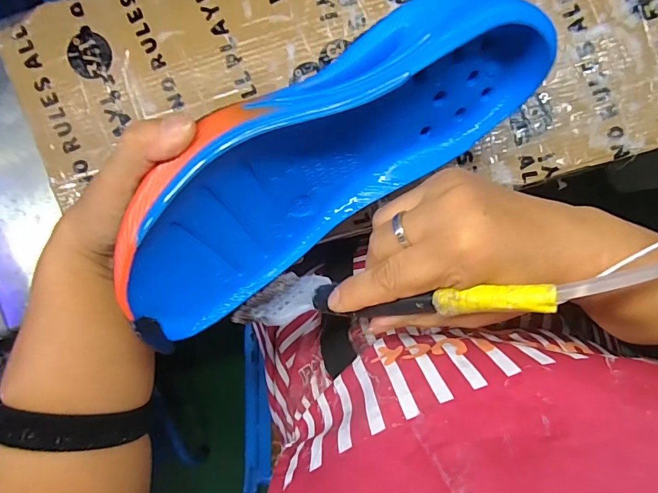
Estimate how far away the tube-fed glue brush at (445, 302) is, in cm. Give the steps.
Opposite edges: (241, 306), (557, 290)
True size parallel to the image plane ≈ 16.2 cm
Size in pixels = √((557 - 241)² + (306 - 290)²) = 316 px
Focal length ≈ 410 px
Distance from the camera = focal length × true size / size in pixels = 410 × 16.2 / 316 = 21.0 cm
